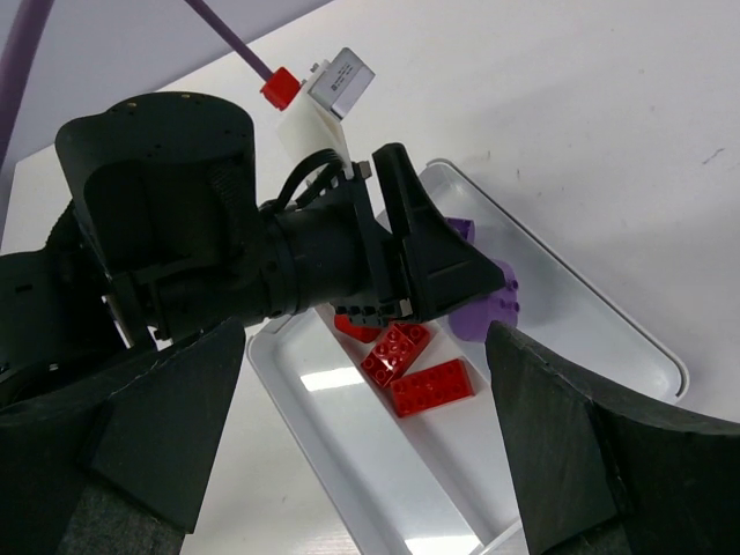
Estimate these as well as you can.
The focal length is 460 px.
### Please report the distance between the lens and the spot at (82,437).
Around 7.1 cm.

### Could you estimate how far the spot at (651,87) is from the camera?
Around 39.2 cm.

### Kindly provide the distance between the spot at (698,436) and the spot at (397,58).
Around 53.8 cm.

